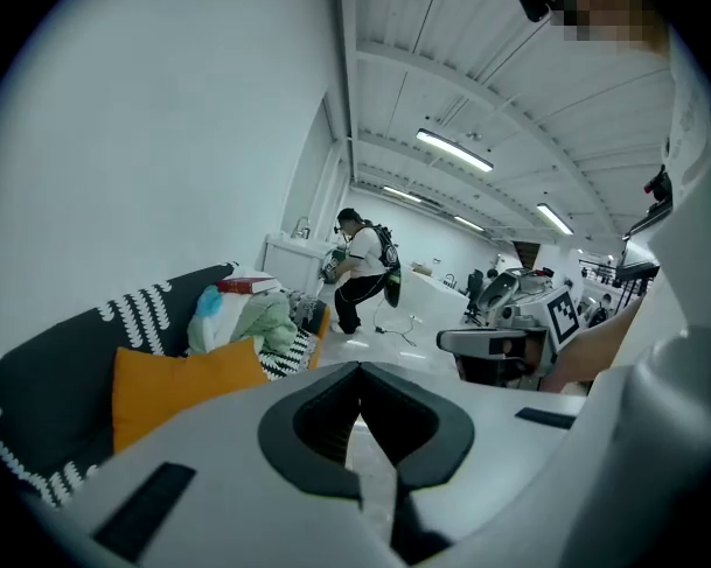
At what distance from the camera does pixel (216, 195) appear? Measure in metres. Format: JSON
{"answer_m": 0.66}
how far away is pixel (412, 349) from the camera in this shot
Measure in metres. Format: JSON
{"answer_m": 1.99}
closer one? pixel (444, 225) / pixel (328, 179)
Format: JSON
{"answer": "pixel (328, 179)"}
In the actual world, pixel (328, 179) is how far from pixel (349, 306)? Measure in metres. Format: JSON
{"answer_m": 2.29}
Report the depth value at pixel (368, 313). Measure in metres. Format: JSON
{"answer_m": 2.46}
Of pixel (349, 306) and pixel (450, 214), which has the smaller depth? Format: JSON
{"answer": "pixel (349, 306)"}
